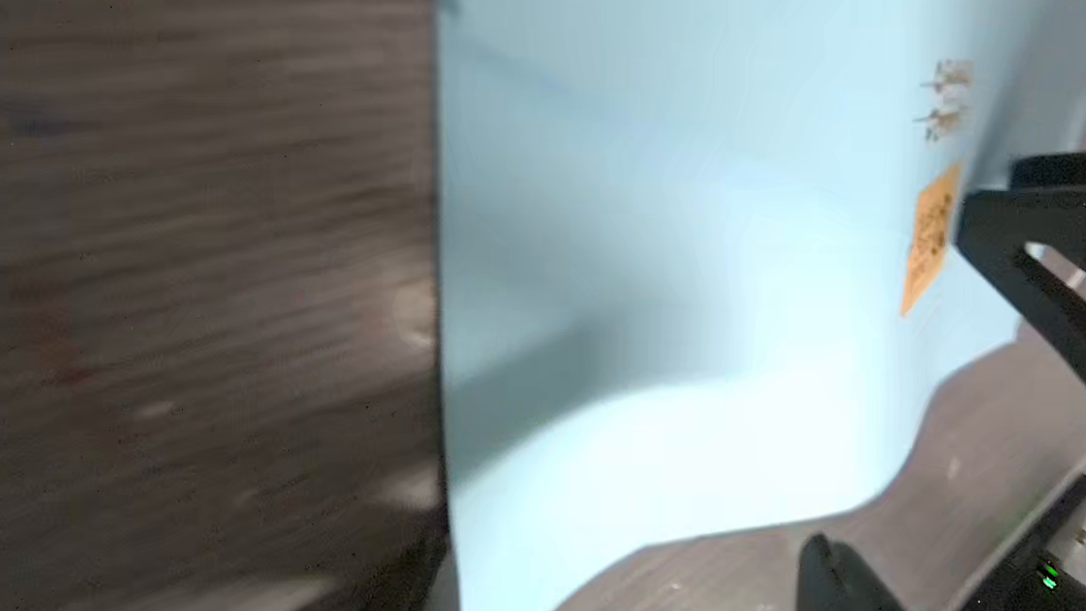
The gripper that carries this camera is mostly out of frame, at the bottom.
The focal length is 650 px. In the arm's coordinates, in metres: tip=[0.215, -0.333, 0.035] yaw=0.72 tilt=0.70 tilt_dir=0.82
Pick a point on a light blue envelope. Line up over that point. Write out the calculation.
Light blue envelope: pixel (701, 118)
Spot straight below the gripper: (542, 509)
Error right in the picture ≈ 0.027 m
Error up in the picture ≈ 0.059 m
Picture right, in the arm's axes = (cos(yaw), sin(yaw)) = (cos(0.72), sin(0.72)) = (0.752, 0.659)
Picture up, in the arm's axes = (-sin(yaw), cos(yaw)) = (-0.659, 0.752)
Move = error right · picture right + error up · picture up = 0.027 · (0.752, 0.659) + 0.059 · (-0.659, 0.752) = (-0.019, 0.062) m
Target = tip + move = (0.215, -0.333) + (-0.019, 0.062) = (0.196, -0.271) m
Distance to move = √((-0.019)² + 0.062²) = 0.065 m
Lined up to begin with (within 0.02 m)? 0.065 ≥ 0.02, so no
